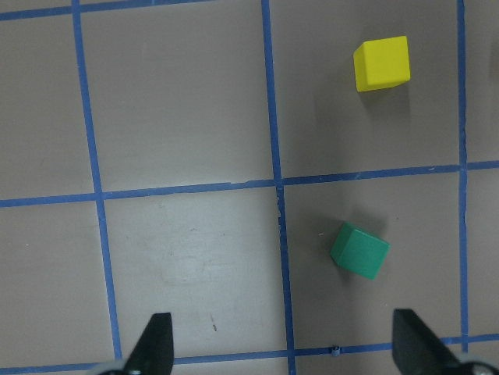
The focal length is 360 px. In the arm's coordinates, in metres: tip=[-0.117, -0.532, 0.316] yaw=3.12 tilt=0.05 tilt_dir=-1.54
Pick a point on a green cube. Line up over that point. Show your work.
Green cube: pixel (357, 250)
Spot straight below the gripper: (263, 217)
Error right in the picture: about 0.112 m
Error up in the picture: about -0.036 m
Picture right, in the arm's axes = (cos(yaw), sin(yaw)) = (cos(3.12), sin(3.12)) = (-1.000, 0.022)
Picture up, in the arm's axes = (-sin(yaw), cos(yaw)) = (-0.022, -1.000)
Move = error right * picture right + error up * picture up = 0.112 * (-1.000, 0.022) + (-0.036) * (-0.022, -1.000) = (-0.111, 0.038) m
Goal = tip + move = (-0.117, -0.532) + (-0.111, 0.038) = (-0.228, -0.494) m
Length of the move = sqrt((-0.111)^2 + 0.038^2) = 0.117 m
Already lined up (within 0.02 m)? 0.117 >= 0.02, so no
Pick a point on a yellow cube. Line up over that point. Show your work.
Yellow cube: pixel (382, 58)
Spot straight below the gripper: (263, 217)
Error right in the picture: about 0.138 m
Error up in the picture: about 0.188 m
Picture right, in the arm's axes = (cos(yaw), sin(yaw)) = (cos(3.12), sin(3.12)) = (-1.000, 0.022)
Picture up, in the arm's axes = (-sin(yaw), cos(yaw)) = (-0.022, -1.000)
Move = error right * picture right + error up * picture up = 0.138 * (-1.000, 0.022) + 0.188 * (-0.022, -1.000) = (-0.142, -0.185) m
Goal = tip + move = (-0.117, -0.532) + (-0.142, -0.185) = (-0.259, -0.717) m
Length of the move = sqrt((-0.142)^2 + (-0.185)^2) = 0.233 m
Already lined up (within 0.02 m)? 0.233 >= 0.02, so no
